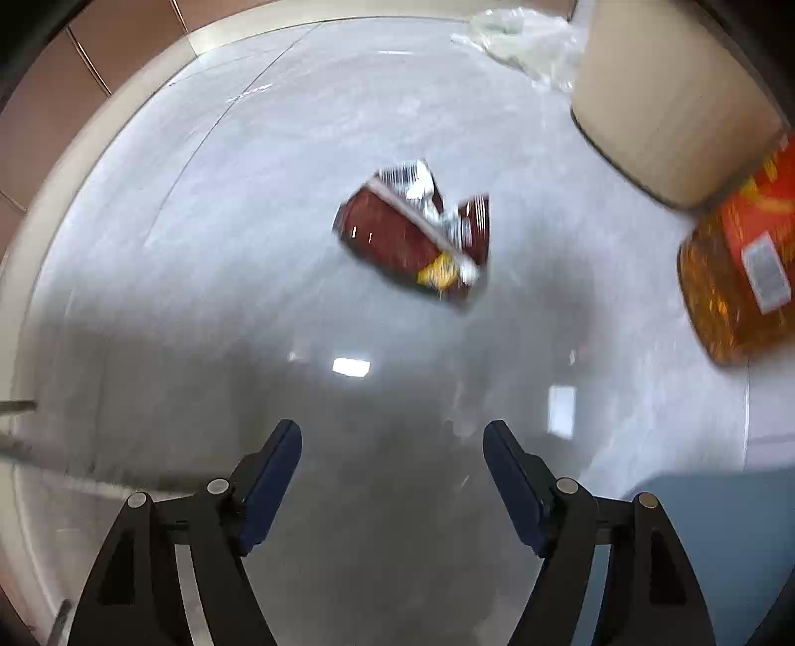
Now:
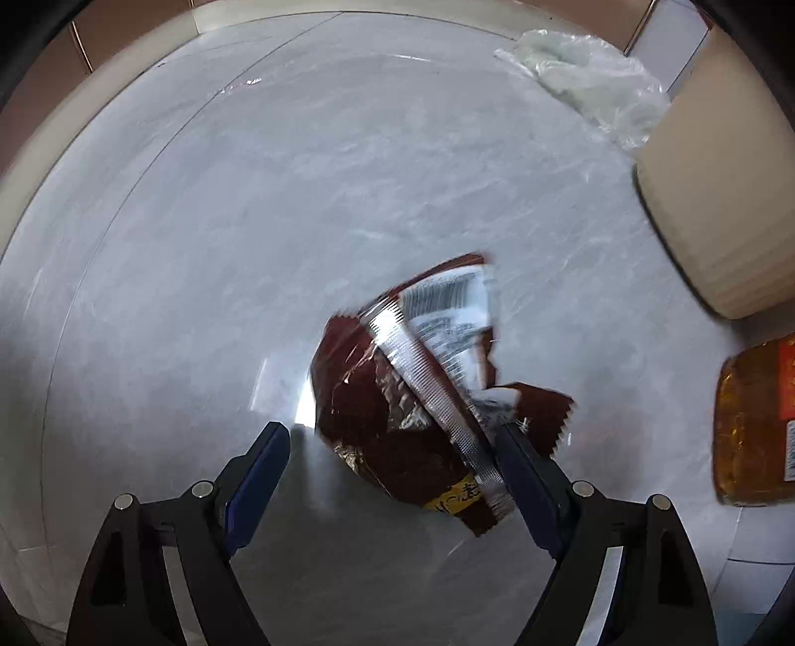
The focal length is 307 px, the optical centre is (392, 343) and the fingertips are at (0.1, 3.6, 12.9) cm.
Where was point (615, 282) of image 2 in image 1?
[548, 174]
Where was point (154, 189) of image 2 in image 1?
[207, 160]
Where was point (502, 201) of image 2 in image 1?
[452, 134]
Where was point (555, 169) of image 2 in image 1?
[496, 112]
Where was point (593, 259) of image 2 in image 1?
[528, 162]
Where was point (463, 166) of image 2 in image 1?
[424, 118]
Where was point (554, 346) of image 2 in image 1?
[497, 208]
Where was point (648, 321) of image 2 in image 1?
[584, 197]
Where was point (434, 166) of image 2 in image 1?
[403, 121]
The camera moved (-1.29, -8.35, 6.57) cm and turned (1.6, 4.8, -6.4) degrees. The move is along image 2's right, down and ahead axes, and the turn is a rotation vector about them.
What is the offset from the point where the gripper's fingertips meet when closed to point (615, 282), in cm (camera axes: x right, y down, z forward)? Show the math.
Same point in image 1: (548, 174)
Lens distortion: noticeable, but triangulation still works here
Corrected for the turn = (548, 174) rotated by (-1.6, -4.8, 6.4) degrees = (531, 207)
Disparity in x = 531 - 615 = -84 px
Pixels from centre = 531 - 392 = 139 px
Depth = (focal length * move right - pixels from centre * move ahead) / disparity = (307 * (-1.29) - 139 * 6.57) / (-84) = (-396.03 - 913.23) / (-84) = -1309.26 / (-84) = 15.6 cm
Right of the camera ~ 14.3 cm
Down from the camera ~ -3.9 cm
From the fingertips = (right, down, depth) - fingertips = (14.3, -3.9, 15.6) - (0.1, 3.6, 12.9) = (14.2, -7.5, 2.7) cm
Between the fingers? no
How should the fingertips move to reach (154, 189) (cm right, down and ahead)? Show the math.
Same point in image 1: (207, 160)
Lens distortion: too large to triangulate
Estimated depth ~ 14.0 cm
Right of the camera ~ -16.1 cm
Down from the camera ~ -10.4 cm
From the fingertips = (right, down, depth) - fingertips = (-16.1, -10.4, 14.0) - (0.1, 3.6, 12.9) = (-16.2, -14.0, 1.1) cm
Between the fingers? no
